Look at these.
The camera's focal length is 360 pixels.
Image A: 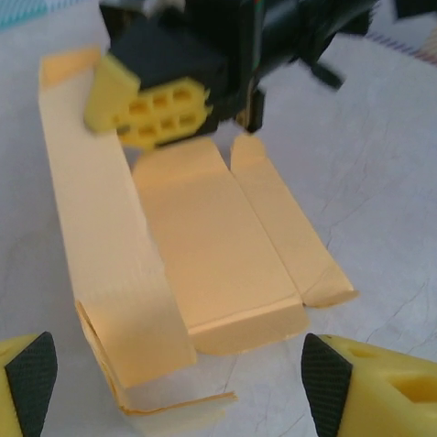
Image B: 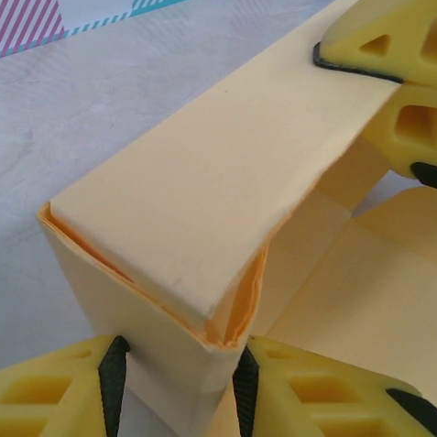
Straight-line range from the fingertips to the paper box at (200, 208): 1.9 inches.
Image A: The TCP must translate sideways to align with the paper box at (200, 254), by 0.7 inches to the right.
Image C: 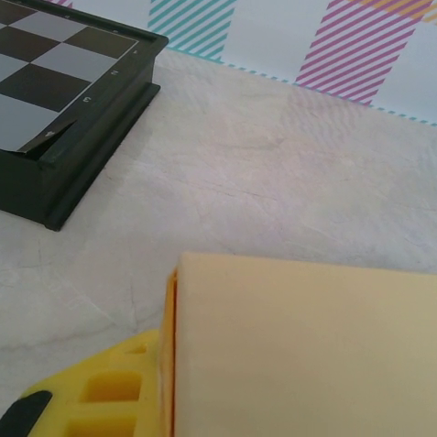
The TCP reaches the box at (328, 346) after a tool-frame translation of 1.0 inches to the right, 1.0 inches up and 0.9 inches back.
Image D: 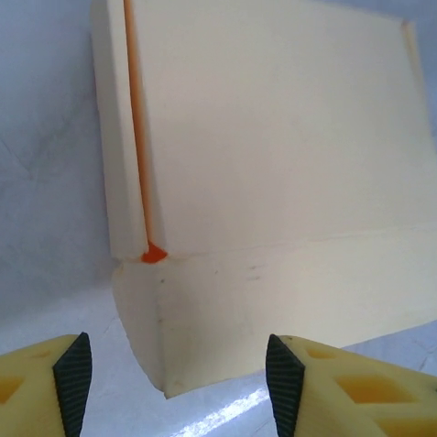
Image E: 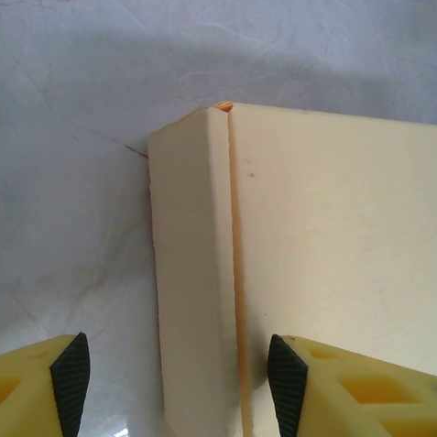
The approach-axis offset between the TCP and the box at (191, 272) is 0.8 inches.
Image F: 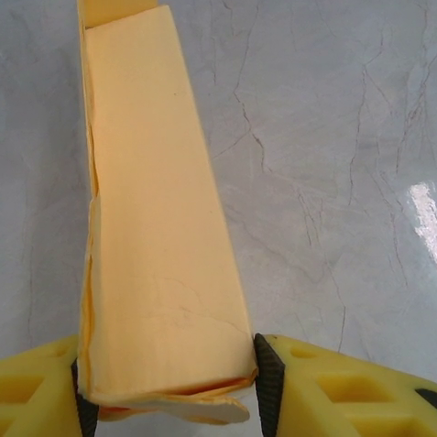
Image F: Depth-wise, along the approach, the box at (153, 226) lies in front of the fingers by 1.0 inches.
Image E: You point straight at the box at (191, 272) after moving 0.1 inches to the right and 0.5 inches up.
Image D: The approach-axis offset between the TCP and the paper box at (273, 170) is 2.1 inches.
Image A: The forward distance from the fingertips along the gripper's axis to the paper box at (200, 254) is 6.6 inches.
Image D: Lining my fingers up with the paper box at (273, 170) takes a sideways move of 1.3 inches to the right.
